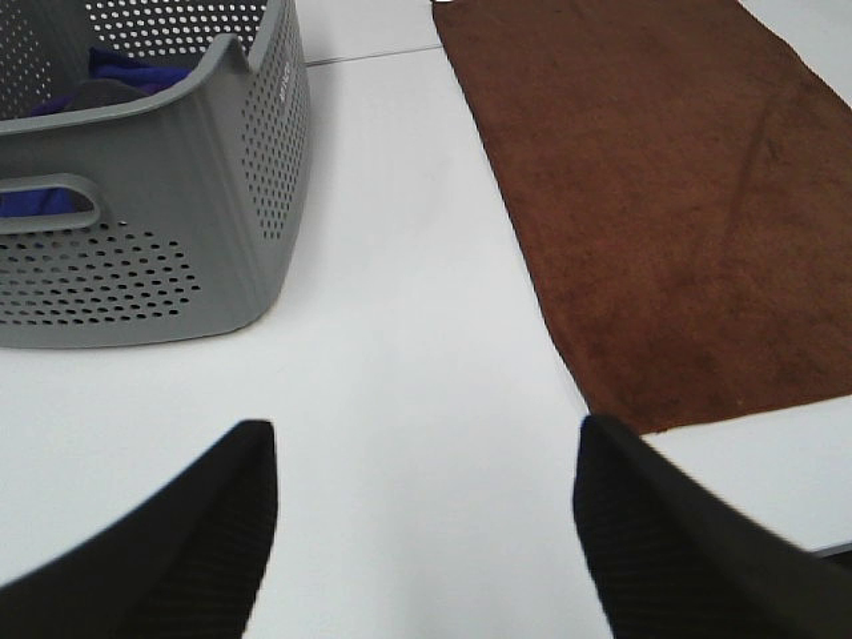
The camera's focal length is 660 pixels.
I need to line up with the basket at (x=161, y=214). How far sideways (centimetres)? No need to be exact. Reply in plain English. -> The side offset from the fingertips to the basket at (x=161, y=214) works out to 14 cm to the left.
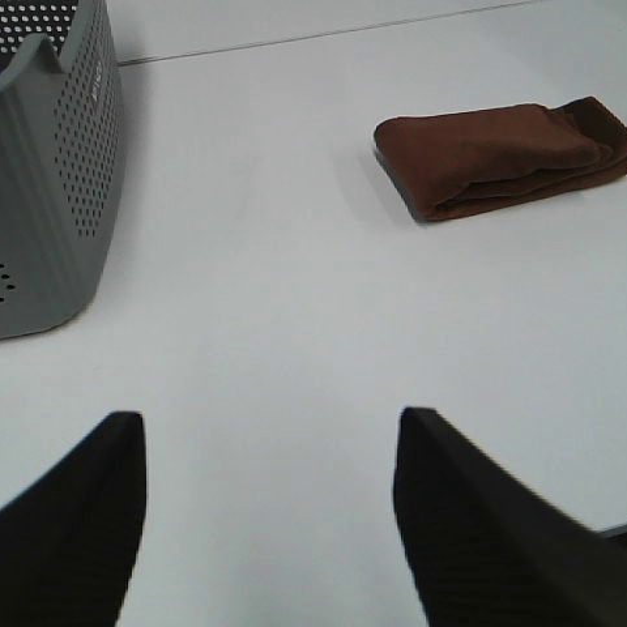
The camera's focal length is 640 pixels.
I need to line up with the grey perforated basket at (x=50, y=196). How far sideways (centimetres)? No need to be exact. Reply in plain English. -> The side offset from the fingertips to the grey perforated basket at (x=50, y=196) works out to 13 cm to the left.
